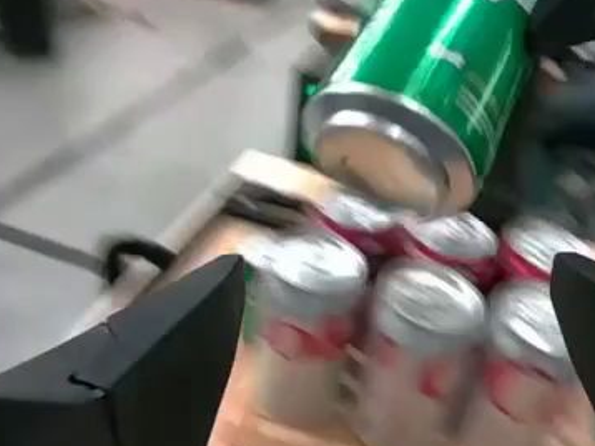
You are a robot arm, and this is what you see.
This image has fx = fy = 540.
### Fingertips: closer than 0.1 m to the white canned beverage seen at (314, 273)? Answer in JSON.
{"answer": false}

### Along the approach axis only, how far from the fingertips to the red can seen at (452, 240)? Answer in m. Answer in JSON.
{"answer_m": 0.226}

### Should the TCP slide left or right to align with the red can seen at (452, 240)? Answer in JSON.
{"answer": "right"}

